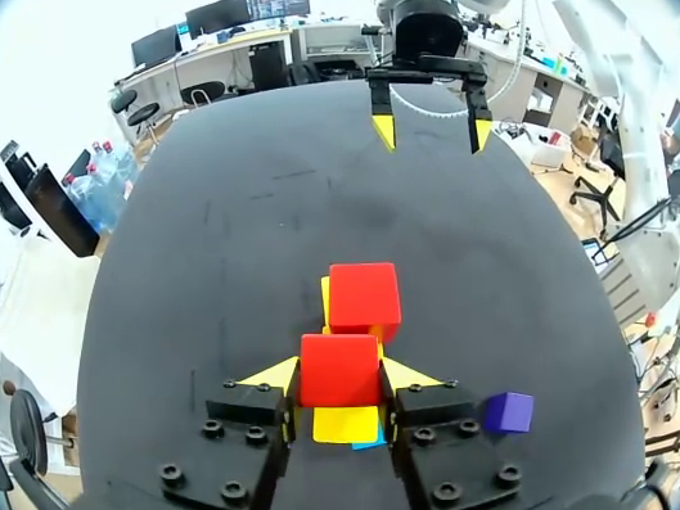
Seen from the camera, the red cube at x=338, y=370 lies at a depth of 10 cm.
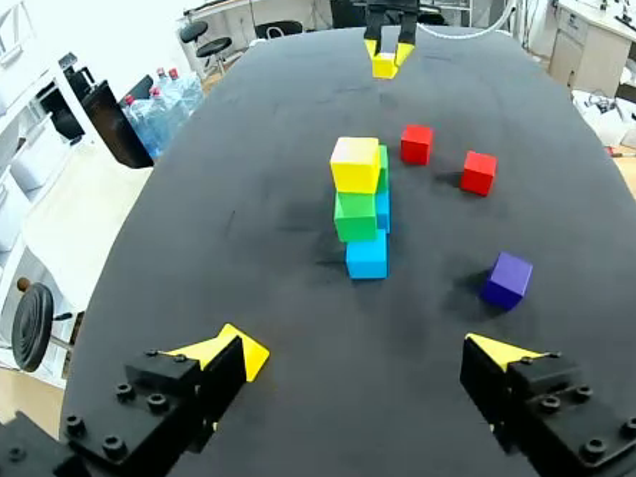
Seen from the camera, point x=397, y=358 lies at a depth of 21 cm.
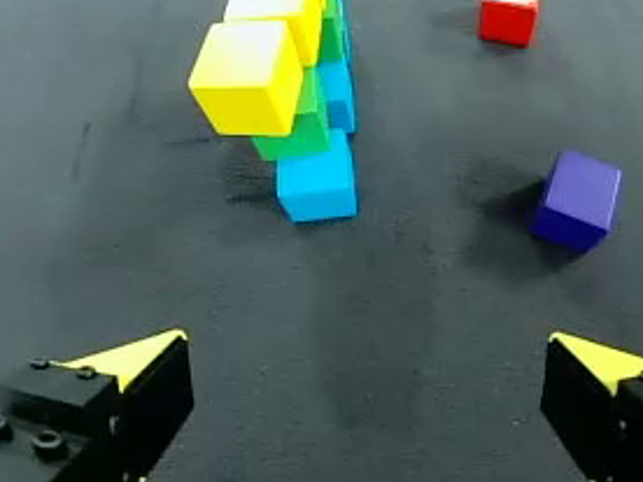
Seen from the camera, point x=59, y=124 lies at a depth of 28 cm.
